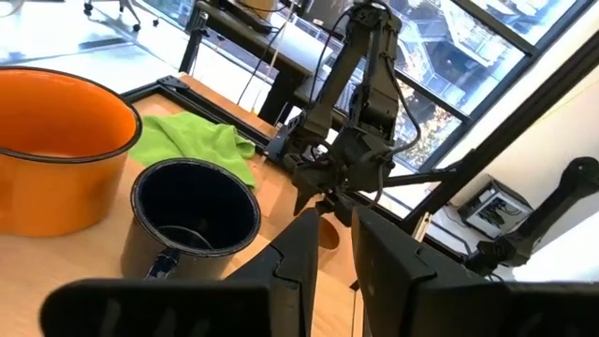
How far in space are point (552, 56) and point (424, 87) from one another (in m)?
1.285

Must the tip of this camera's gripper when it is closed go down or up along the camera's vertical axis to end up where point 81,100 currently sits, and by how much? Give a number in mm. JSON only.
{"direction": "up", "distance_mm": 83}

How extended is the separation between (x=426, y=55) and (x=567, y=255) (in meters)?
2.488

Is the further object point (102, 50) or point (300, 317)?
point (102, 50)

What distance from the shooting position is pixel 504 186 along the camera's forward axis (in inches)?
131.60

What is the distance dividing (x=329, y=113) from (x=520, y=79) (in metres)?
3.659

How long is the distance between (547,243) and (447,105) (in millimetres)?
1810

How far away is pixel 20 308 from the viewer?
208 mm

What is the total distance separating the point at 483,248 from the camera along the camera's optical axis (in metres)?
0.837

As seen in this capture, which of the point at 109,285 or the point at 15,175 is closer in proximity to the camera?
the point at 109,285

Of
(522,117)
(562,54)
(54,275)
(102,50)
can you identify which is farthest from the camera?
(562,54)

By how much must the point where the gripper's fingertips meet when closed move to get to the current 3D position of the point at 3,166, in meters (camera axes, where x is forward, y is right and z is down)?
(0.079, -0.198, -0.023)

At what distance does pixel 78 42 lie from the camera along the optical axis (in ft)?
7.463

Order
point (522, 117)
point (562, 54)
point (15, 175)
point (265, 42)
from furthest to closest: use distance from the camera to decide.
point (562, 54) > point (265, 42) > point (522, 117) > point (15, 175)

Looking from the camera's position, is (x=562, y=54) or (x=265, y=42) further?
(x=562, y=54)

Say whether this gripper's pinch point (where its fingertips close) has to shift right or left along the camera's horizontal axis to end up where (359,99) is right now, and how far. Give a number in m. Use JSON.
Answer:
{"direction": "right", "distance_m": 0.085}

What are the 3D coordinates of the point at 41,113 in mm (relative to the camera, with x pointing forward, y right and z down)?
(259, -225, -50)

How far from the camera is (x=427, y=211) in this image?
2.548 ft

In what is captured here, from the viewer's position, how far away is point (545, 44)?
10.441ft

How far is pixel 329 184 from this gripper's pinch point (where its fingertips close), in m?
0.393

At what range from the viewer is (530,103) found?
24.19 inches

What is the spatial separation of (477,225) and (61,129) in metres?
3.994

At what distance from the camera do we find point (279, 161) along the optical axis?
2.543ft

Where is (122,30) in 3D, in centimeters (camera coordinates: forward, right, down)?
(277.0, -166.4, -130.8)

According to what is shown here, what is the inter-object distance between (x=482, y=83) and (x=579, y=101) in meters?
0.915

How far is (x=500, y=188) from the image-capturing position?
3.267 metres

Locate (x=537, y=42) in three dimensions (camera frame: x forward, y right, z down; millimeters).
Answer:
(3180, 2499, -1374)
